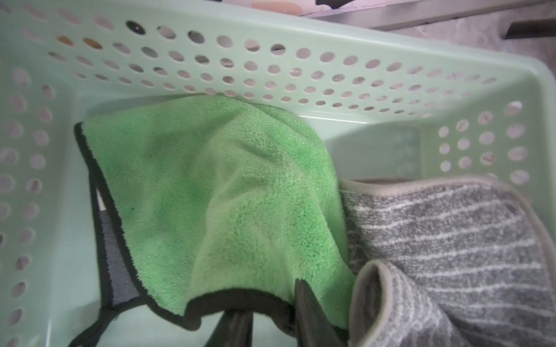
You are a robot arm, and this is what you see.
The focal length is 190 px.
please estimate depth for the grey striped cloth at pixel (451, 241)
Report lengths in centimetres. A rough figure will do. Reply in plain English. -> The grey striped cloth at pixel (451, 241) lies at roughly 12 centimetres from the camera.
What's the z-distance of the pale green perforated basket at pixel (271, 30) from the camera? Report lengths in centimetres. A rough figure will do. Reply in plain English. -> The camera sees the pale green perforated basket at pixel (271, 30) at a depth of 10 centimetres.
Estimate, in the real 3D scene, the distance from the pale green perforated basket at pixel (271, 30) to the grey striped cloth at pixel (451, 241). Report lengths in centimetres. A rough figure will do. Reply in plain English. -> The grey striped cloth at pixel (451, 241) lies at a distance from the pale green perforated basket at pixel (271, 30) of about 16 centimetres.
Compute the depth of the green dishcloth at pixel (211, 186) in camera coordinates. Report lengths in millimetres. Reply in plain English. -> Measured from the camera, the green dishcloth at pixel (211, 186) is 134 millimetres away.
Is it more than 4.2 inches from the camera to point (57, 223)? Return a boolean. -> true
